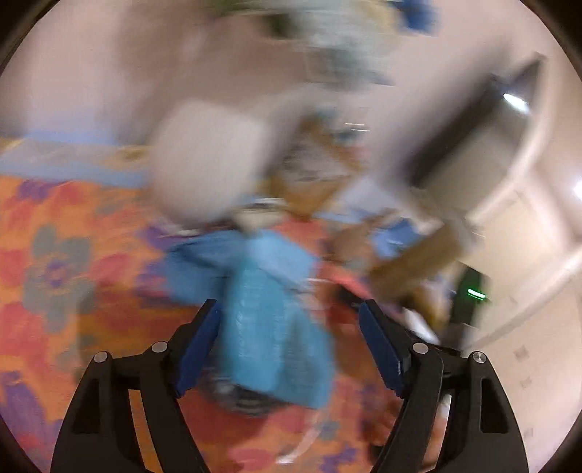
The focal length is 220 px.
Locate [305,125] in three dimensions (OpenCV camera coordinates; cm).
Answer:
(2.4, -15.6, 26.7)

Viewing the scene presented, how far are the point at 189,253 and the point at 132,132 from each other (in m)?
0.180

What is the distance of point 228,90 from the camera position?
210 millimetres

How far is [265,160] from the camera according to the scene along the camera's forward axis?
0.332m

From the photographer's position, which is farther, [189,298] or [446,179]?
[446,179]

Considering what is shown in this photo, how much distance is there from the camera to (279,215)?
23.3 centimetres

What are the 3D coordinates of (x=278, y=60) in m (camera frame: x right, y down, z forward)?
(-0.011, -0.212, 0.194)

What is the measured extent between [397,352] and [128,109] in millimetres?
309

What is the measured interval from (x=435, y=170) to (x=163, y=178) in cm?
42.0

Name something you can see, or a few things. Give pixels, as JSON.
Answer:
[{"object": "blue packet", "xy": [271, 328]}]

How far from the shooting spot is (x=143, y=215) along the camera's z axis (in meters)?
0.167

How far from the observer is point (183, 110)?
117 mm

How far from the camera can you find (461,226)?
24.1cm

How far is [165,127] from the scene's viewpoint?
0.402ft

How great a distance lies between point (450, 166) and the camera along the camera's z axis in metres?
0.340

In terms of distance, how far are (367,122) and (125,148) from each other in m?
0.363

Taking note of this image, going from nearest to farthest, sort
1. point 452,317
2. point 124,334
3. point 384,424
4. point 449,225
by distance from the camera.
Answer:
1. point 124,334
2. point 452,317
3. point 384,424
4. point 449,225

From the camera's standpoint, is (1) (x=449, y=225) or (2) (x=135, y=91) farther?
(1) (x=449, y=225)
